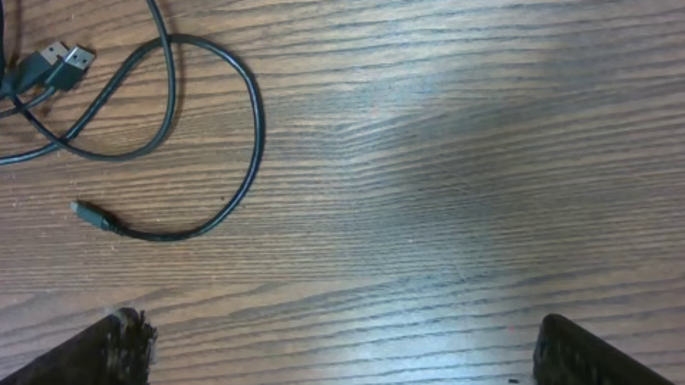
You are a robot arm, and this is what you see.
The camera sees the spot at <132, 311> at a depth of 321 mm.
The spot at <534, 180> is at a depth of 237 mm.
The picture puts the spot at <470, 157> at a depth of 241 mm.
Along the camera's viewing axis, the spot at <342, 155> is 257 mm out.
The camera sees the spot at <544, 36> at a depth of 218 mm.
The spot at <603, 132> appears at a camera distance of 223 mm.
